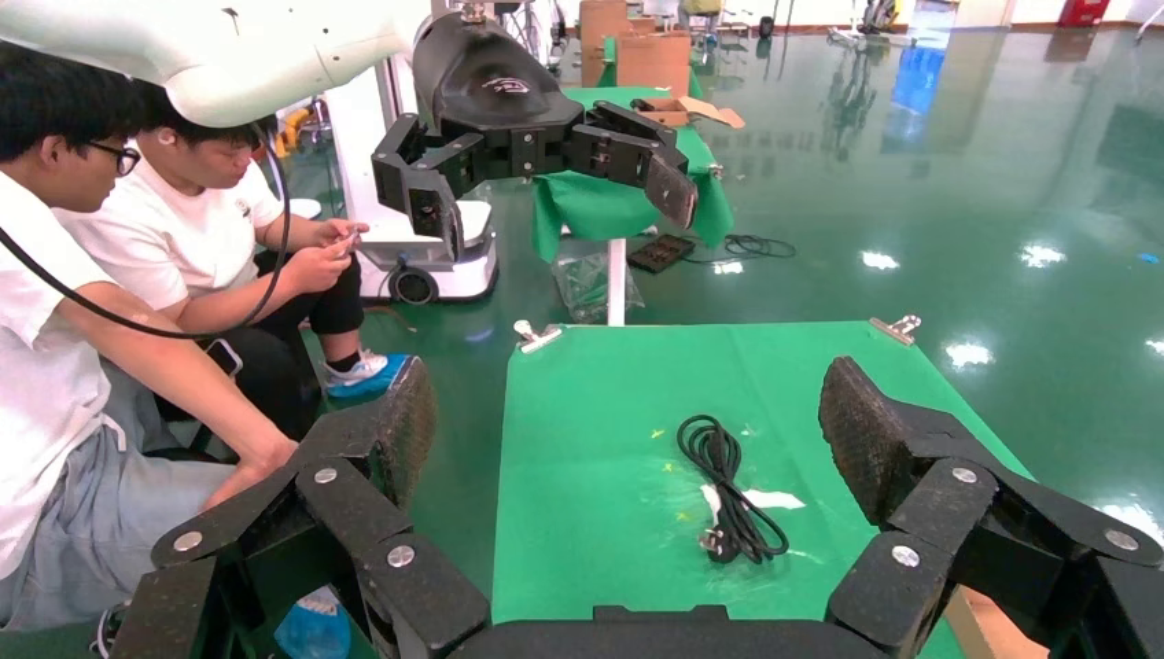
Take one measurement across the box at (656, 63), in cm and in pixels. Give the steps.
Actual size ≈ 34.8 cm
Edge pixels: (618, 63), (689, 63)
Size in the image = 689 - 618 = 71 px
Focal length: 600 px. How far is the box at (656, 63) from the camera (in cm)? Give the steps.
Depth = focal length × actual size / size in the image = 600 × 34.8 / 71 = 294.1 cm
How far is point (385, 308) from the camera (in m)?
2.462
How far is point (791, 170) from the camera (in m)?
3.244
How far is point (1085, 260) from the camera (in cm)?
240.8
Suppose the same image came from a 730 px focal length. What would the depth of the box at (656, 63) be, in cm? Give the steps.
Depth = focal length × actual size / size in the image = 730 × 34.8 / 71 = 357.8 cm
